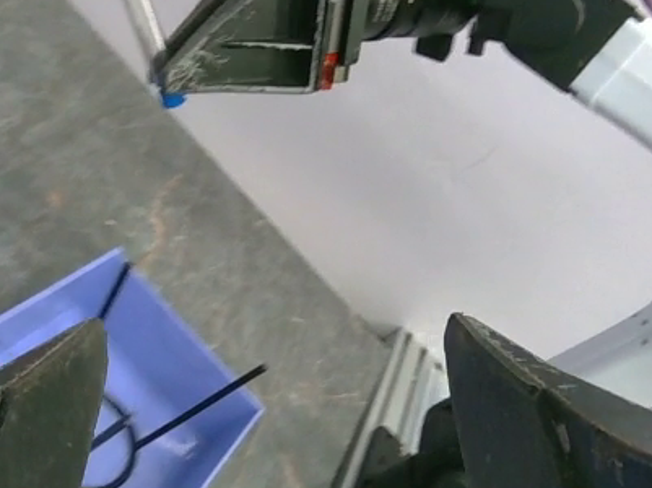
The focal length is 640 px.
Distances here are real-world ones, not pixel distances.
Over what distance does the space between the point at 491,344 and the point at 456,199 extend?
686 millimetres

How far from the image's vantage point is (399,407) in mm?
755

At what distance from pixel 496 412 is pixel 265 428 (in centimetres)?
49.3

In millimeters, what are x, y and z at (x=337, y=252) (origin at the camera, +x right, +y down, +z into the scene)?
(14, 12, 859)

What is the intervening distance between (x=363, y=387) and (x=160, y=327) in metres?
0.317

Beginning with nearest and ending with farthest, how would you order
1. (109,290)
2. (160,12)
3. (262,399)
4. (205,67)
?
(205,67) < (109,290) < (262,399) < (160,12)

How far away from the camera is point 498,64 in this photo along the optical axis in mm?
725

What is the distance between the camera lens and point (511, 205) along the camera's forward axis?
779 mm

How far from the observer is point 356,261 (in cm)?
85.7

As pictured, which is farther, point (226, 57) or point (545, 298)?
point (545, 298)

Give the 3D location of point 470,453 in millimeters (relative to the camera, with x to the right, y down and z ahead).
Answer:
(29, 43, 131)

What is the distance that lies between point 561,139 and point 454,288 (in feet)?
0.741

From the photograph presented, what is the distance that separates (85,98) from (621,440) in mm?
703

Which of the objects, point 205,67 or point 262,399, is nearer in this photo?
point 205,67

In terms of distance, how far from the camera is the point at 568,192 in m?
0.756

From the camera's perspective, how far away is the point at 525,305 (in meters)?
0.821

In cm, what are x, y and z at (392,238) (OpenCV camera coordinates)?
(8.5, -0.7, 83.2)

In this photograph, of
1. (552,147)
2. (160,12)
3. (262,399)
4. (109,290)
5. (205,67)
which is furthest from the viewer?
(160,12)

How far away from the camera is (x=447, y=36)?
15.73 inches

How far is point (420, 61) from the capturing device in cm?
74.4

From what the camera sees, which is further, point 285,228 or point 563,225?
point 285,228

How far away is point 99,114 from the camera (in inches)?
27.19

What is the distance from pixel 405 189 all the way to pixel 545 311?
0.233 meters
